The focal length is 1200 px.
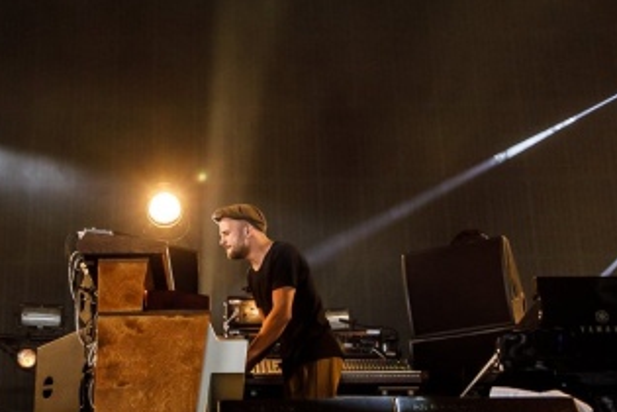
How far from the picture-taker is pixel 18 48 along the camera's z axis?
34.8 ft

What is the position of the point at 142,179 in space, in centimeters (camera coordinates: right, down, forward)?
(-144, -23, 1027)

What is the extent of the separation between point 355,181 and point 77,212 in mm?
2403

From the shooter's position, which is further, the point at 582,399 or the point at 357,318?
the point at 357,318

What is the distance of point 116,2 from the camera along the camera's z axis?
10.8 metres

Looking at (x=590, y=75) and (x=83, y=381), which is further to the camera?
(x=590, y=75)

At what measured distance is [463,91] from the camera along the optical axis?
35.2ft

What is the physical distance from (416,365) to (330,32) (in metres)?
4.92

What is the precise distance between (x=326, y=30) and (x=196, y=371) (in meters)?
6.61

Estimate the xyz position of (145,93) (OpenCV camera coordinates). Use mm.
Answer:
(-1442, -1000, 10548)

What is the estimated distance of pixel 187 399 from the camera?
463cm

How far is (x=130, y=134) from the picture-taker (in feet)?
34.2

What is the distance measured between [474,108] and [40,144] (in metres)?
3.82

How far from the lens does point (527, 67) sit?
35.6 feet

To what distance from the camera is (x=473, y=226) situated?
33.5 ft

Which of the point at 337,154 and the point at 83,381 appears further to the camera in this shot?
the point at 337,154

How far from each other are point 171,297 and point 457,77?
6.46 metres

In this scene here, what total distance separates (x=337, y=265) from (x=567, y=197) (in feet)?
6.66

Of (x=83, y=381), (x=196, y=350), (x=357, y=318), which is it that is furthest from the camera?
(x=357, y=318)

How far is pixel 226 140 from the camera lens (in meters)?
10.4

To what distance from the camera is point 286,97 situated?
10.6 m

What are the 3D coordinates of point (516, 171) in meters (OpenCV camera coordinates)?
(1.76, -0.30, 10.47)

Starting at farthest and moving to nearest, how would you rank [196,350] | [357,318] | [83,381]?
[357,318] > [83,381] > [196,350]
